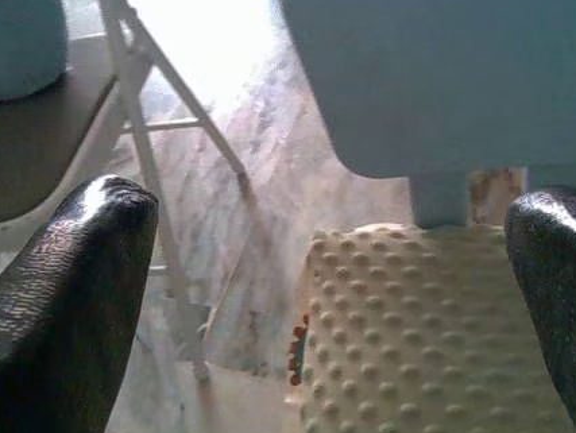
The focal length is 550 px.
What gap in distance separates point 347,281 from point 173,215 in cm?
68.5

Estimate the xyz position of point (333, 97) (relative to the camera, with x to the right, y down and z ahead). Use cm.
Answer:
(3.1, -8.0, 36.9)

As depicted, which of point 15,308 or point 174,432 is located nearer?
point 15,308

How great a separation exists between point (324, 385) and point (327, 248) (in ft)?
0.367

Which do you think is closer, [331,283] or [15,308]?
[15,308]

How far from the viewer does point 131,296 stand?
8.9 centimetres

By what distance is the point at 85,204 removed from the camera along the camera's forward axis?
0.084 m

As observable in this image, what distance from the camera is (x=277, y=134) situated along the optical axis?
3.688 ft

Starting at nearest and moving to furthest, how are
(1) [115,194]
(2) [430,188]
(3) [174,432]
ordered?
(1) [115,194] < (2) [430,188] < (3) [174,432]

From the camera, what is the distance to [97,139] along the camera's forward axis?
2.136 feet

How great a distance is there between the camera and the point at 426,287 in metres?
0.402

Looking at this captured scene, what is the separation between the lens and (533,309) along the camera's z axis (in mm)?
94

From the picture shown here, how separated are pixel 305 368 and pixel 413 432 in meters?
0.088

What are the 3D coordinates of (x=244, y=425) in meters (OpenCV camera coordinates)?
(-0.062, 0.300, 0.813)

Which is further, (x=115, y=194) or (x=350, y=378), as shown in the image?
(x=350, y=378)

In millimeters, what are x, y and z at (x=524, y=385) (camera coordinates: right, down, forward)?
(146, 104, 344)

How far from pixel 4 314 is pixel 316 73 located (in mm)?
316

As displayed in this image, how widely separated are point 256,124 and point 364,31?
83.2 cm

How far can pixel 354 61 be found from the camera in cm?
34.8

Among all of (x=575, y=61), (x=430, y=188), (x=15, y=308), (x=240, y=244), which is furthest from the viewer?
(x=240, y=244)

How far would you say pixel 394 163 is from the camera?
407mm

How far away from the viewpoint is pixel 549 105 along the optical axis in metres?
0.358

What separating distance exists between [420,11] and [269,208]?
2.347 feet
